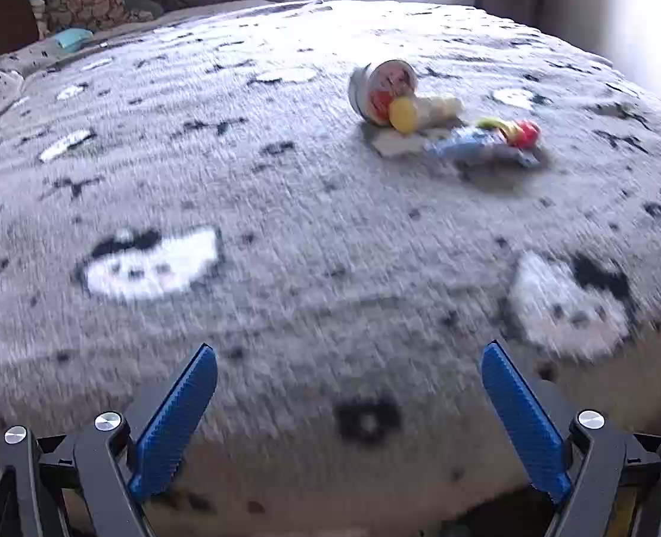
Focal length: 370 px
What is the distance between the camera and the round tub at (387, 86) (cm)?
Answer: approximately 30.2 cm
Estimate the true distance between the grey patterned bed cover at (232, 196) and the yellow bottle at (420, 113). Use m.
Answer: approximately 0.178 m
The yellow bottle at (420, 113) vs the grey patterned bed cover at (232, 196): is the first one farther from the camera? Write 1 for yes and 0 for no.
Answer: 1
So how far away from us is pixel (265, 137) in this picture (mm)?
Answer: approximately 315 mm
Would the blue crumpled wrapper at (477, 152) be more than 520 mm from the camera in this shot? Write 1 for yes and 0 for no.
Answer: 0
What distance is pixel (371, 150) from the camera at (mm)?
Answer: approximately 285 mm
